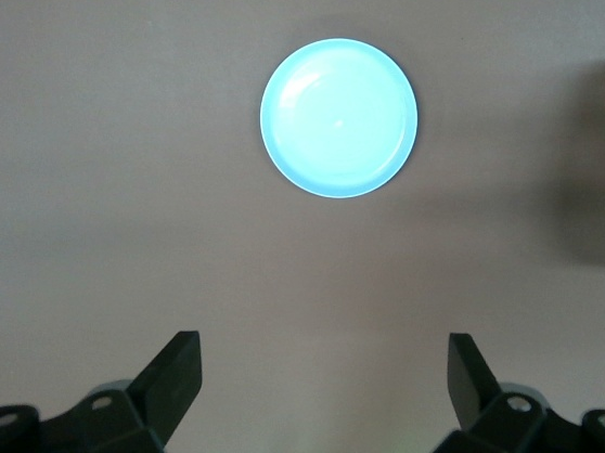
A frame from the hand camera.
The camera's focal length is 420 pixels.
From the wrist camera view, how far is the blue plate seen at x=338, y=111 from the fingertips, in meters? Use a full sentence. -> From the end effector fingertips to the blue plate seen at x=338, y=111 it is 0.375 meters.
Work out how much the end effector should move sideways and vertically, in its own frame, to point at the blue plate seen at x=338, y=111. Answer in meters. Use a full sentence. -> Move the gripper 0.004 meters to the left and 0.135 meters up.
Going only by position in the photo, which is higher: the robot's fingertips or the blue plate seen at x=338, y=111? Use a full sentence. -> In the photo, the blue plate seen at x=338, y=111 appears higher than the robot's fingertips.
